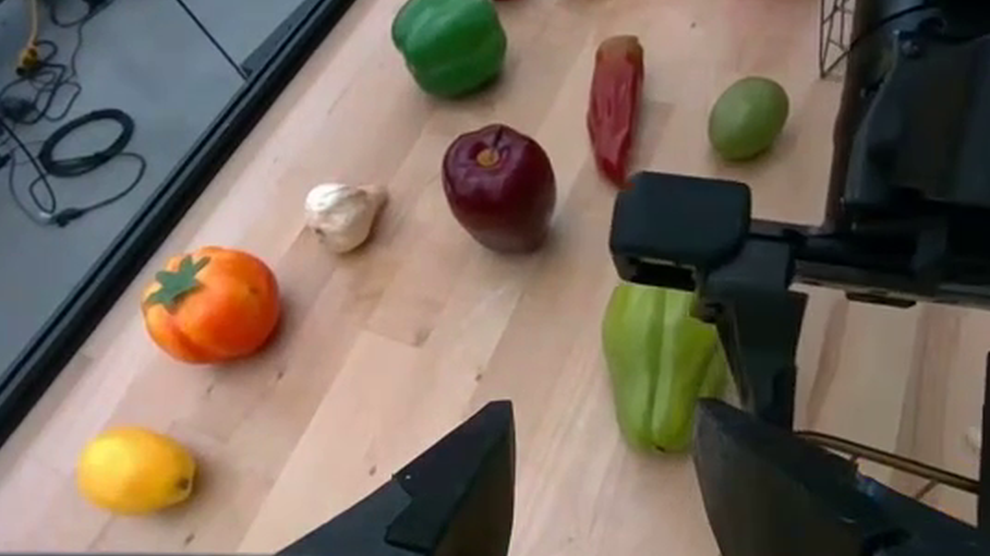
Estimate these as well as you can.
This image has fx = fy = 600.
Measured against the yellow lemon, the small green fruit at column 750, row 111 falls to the right in the image.
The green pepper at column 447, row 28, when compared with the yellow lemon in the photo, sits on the right.
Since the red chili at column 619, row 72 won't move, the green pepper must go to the right in the image to meet it.
